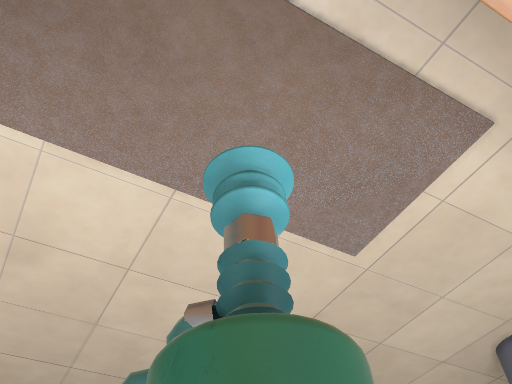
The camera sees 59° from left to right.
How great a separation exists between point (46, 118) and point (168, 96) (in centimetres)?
33.9

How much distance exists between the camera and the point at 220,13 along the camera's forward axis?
106.4cm

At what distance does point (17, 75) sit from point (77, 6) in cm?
25.4

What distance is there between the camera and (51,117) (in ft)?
4.025

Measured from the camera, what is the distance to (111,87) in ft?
3.859

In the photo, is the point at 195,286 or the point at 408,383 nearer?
the point at 195,286

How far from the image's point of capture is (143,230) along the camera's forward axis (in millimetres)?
1548

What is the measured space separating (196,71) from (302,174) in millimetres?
455

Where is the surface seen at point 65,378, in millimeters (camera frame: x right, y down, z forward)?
(-915, 895, 2192)

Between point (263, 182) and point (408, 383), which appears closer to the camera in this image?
point (263, 182)

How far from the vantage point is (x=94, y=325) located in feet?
6.260

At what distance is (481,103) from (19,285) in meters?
1.687

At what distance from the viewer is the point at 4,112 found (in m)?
1.211

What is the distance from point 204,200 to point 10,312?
1005 mm

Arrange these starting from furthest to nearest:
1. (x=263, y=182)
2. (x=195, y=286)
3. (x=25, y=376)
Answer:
(x=25, y=376) → (x=195, y=286) → (x=263, y=182)

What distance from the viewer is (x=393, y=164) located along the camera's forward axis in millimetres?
1387

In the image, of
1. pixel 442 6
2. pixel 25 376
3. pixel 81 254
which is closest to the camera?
pixel 442 6

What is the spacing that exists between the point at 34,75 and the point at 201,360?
1.250 metres

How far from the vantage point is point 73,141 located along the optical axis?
1.281 meters

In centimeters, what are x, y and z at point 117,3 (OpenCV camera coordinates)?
(-31.5, -42.9, 103.9)

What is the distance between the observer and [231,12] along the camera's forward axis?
1.063 m

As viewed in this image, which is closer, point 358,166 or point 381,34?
point 381,34

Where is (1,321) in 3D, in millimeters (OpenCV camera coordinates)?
(-1037, 527, 1860)
